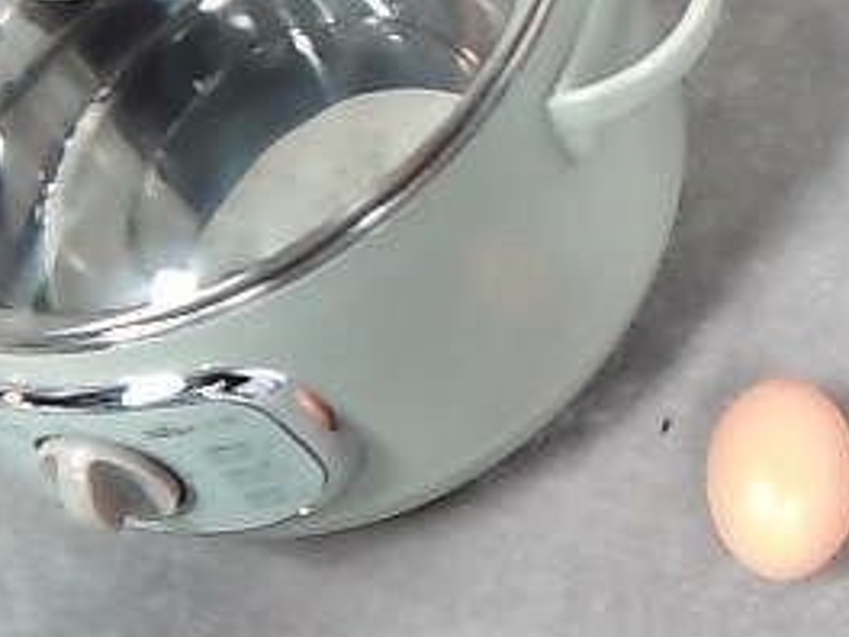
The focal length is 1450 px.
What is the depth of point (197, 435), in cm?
36.5
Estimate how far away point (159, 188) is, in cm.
49.9
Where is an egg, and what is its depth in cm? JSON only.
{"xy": [786, 474], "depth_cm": 39.1}
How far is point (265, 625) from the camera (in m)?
0.456
